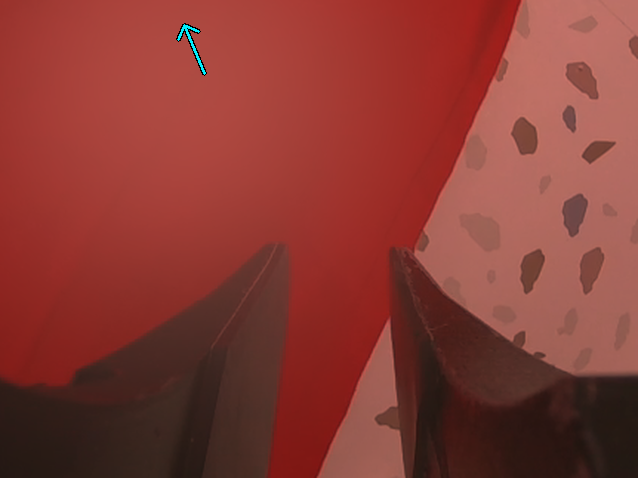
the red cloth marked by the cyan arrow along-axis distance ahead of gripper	0.088 m
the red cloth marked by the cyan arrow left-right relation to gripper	left
